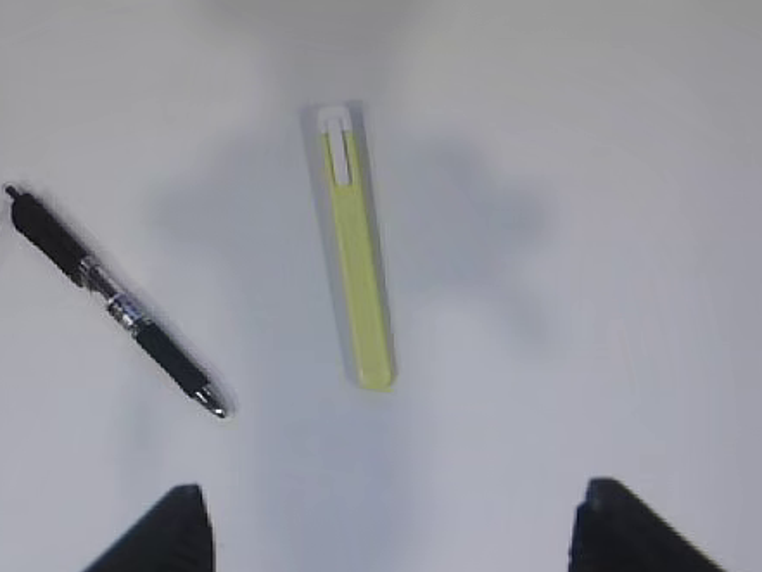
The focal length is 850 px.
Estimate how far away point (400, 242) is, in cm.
38.2
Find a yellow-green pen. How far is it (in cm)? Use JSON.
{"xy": [353, 232], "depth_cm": 37.5}
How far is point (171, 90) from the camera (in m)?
0.398
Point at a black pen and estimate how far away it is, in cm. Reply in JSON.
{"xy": [35, 222], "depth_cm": 39.0}
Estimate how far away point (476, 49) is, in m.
0.384
